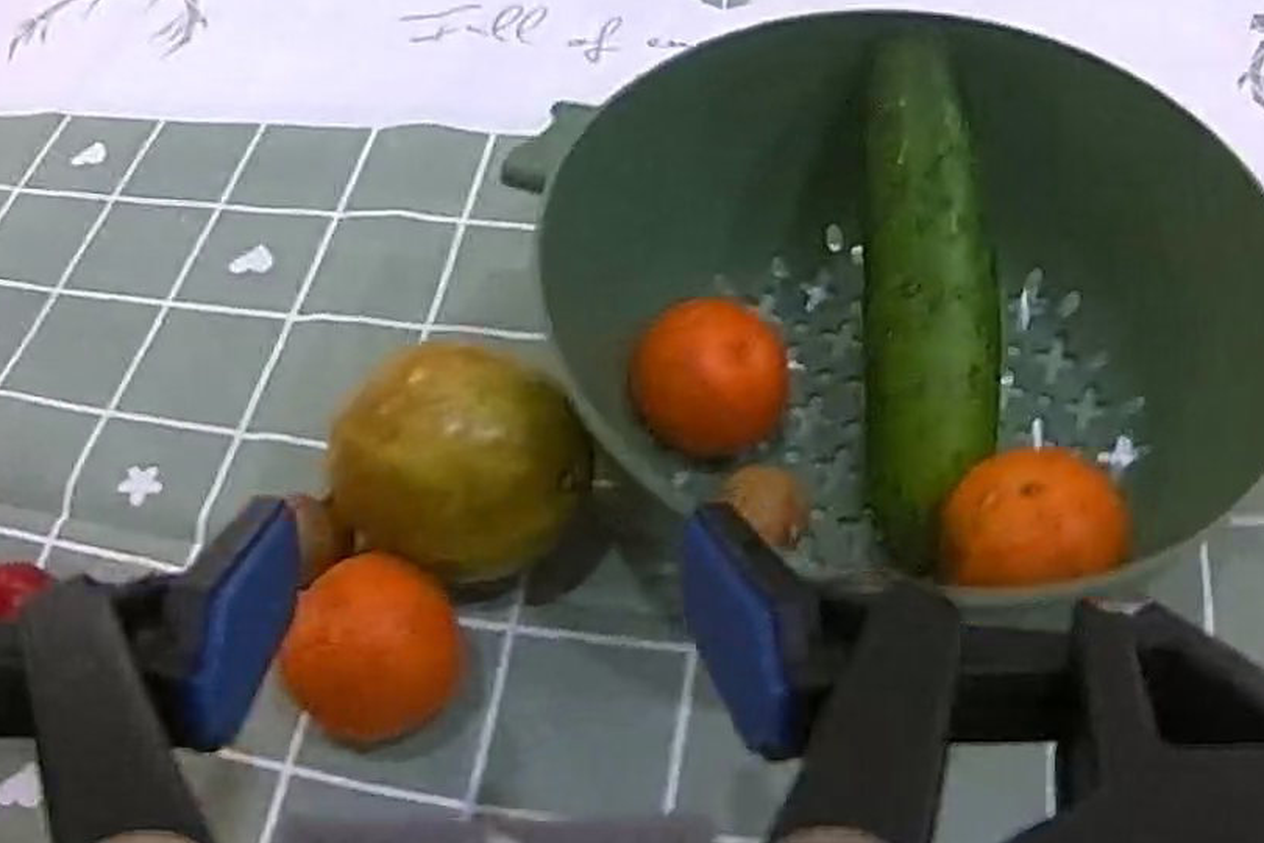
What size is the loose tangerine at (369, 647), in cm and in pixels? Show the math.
Real size ≈ 4.5 cm
Opposite edges: (315, 579), (431, 724)
Apparent size = √((431 - 315)² + (724 - 579)²) = 186 px
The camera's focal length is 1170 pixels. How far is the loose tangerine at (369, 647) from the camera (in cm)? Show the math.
Distance = focal length × real size / apparent size = 1170 × 4.5 / 186 = 28.3 cm
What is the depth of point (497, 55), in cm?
48.5
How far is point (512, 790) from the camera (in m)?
0.268
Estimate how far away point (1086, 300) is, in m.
0.335
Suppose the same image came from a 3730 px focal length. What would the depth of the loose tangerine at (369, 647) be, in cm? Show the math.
Distance = focal length × real size / apparent size = 3730 × 4.5 / 186 = 90.2 cm
